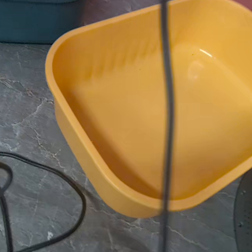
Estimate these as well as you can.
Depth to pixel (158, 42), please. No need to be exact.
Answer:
13 inches.
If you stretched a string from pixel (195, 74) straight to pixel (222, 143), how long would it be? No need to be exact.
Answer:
Best guess: 4 inches.
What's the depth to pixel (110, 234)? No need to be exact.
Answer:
Approximately 8 inches.
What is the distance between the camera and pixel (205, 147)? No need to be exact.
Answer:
Roughly 11 inches from the viewpoint.
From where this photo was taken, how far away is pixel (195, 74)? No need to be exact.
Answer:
Depth: 13 inches.
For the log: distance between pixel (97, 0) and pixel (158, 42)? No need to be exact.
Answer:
It's about 5 inches.
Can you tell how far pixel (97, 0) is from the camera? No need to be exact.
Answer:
Somewhere near 15 inches.
